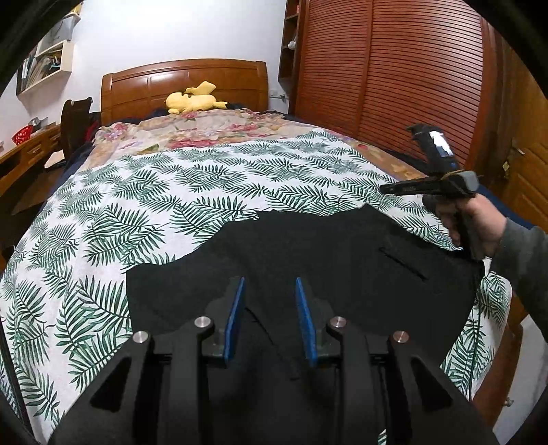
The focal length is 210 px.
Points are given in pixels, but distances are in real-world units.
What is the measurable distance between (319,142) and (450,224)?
71.2 centimetres

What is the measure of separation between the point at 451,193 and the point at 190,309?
36.5 cm

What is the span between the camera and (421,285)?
0.251m

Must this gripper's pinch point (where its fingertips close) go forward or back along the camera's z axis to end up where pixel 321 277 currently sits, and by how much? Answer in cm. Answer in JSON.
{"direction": "forward", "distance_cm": 13.7}

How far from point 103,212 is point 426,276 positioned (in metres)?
0.625

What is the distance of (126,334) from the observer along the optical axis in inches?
7.18

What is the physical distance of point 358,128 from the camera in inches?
40.88

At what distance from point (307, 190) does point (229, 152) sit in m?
0.359

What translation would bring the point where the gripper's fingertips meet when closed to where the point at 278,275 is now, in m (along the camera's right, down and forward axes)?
(0.008, 0.024, 0.131)

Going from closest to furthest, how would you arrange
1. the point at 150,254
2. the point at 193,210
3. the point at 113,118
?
the point at 150,254 → the point at 193,210 → the point at 113,118

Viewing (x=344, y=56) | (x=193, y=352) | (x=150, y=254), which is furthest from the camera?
(x=344, y=56)

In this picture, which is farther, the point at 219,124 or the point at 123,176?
the point at 219,124

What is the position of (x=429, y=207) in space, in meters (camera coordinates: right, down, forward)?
(0.443, -0.061, 0.470)

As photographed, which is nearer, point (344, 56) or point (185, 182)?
point (185, 182)

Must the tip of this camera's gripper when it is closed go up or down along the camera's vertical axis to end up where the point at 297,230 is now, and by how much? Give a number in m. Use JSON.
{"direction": "up", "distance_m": 0.032}

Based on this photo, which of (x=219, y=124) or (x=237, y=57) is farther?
(x=237, y=57)

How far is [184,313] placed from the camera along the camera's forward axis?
0.209m

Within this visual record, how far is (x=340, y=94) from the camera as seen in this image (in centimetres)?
106.6

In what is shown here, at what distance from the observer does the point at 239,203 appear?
443 millimetres

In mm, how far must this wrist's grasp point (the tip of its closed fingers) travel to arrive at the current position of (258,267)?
137

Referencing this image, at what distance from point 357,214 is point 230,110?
1339 millimetres

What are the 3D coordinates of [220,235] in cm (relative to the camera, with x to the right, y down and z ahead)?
(-7.5, 0.9, 30.3)

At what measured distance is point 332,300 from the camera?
23.9 centimetres

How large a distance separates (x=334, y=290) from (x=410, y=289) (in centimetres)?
12.1

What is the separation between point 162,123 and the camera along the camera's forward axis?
1.105 metres

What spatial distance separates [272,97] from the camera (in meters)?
1.782

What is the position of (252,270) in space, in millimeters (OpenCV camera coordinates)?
(-24, 52, 261)
